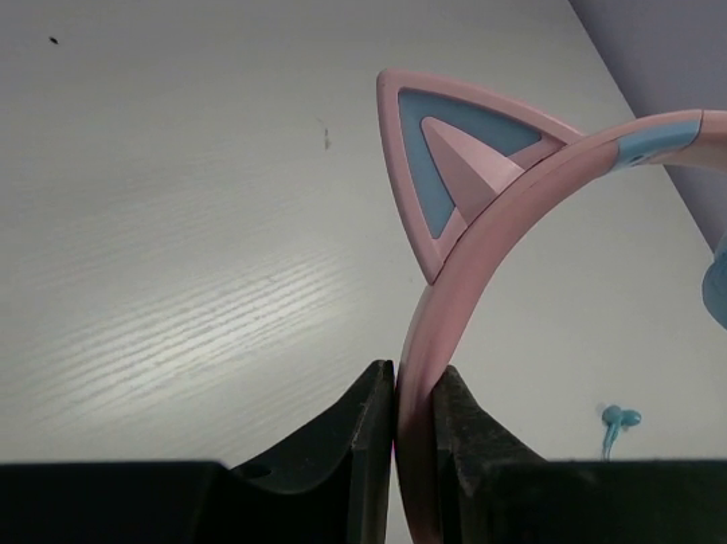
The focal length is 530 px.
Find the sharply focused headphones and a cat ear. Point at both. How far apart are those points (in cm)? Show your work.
Sharply focused headphones: pixel (479, 163), depth: about 12.8 cm
Cat ear: pixel (458, 140), depth: about 12.7 cm
Gap across the image: about 0.7 cm
Depth gap = 12.8 - 12.7 = 0.1 cm
Distance = sqrt(gap across the image^2 + depth gap^2) = sqrt(0.7^2 + 0.1^2) = 0.7 cm
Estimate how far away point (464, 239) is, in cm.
12.6
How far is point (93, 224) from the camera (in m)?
0.29
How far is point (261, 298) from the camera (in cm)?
33.1
